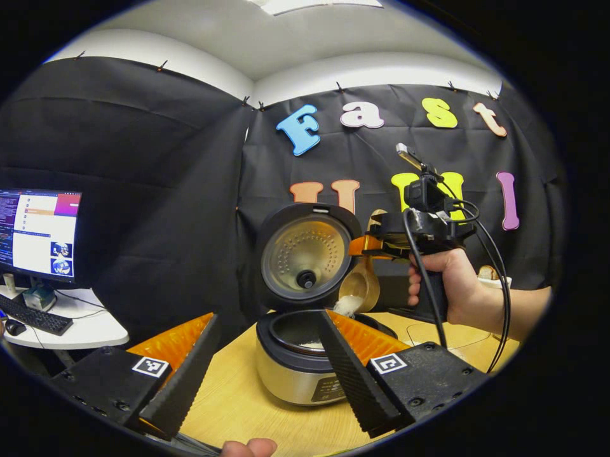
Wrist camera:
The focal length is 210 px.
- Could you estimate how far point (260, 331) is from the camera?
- around 29 cm
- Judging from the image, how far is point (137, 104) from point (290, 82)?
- around 168 cm
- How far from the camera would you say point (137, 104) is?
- around 46 cm
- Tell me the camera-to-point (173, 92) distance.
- around 60 cm
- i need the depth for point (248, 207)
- around 99 cm
